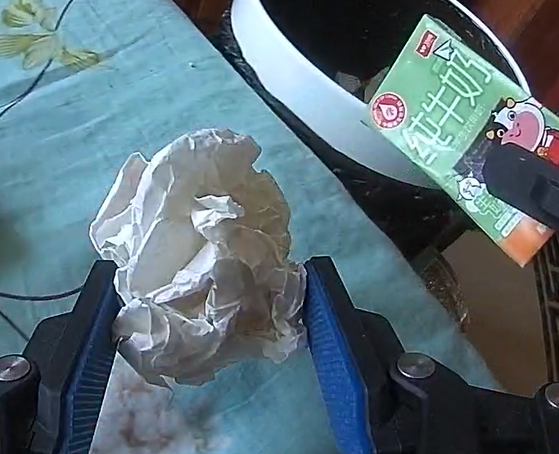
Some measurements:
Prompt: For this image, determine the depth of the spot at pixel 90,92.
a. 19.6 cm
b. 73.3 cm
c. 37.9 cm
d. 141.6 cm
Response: a.

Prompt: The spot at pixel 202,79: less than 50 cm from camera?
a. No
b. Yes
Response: b.

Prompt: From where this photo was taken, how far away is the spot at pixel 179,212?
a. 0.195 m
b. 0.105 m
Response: b.

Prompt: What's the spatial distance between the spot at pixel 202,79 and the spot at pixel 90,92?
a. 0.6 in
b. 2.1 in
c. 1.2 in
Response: b.

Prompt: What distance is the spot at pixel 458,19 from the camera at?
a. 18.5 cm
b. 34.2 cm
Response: b.

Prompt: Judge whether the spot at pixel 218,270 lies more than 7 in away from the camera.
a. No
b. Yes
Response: a.

